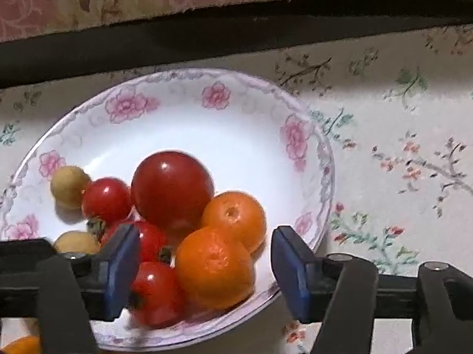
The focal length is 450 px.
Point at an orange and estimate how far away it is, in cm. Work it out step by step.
Location: (215, 265)
Endpoints: (195, 230), (233, 305)
Apparent span = sqrt((233 - 195)**2 + (305 - 230)**2) = 84 px
True span ~ 3.5 cm
Distance = focal length * true span / apparent span = 450 * 3.5 / 84 = 18.8 cm
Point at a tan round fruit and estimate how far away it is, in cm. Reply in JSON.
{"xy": [68, 182], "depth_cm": 24.7}
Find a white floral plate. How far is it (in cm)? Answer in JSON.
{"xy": [254, 136], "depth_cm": 26.4}
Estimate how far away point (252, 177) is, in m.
0.249
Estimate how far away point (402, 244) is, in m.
0.206
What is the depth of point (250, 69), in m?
0.312
